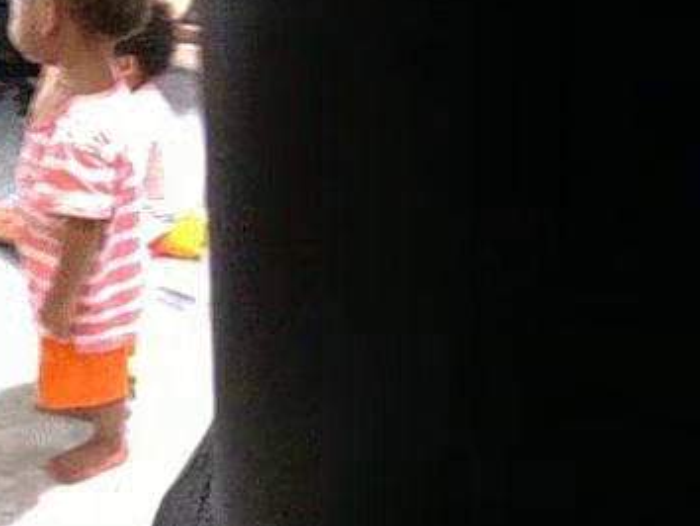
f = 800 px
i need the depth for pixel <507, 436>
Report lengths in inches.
2.4

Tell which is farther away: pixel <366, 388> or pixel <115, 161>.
pixel <115, 161>

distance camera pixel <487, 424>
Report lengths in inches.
2.4

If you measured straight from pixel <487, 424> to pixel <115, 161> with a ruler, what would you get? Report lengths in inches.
38.9

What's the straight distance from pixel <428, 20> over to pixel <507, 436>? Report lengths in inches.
1.2

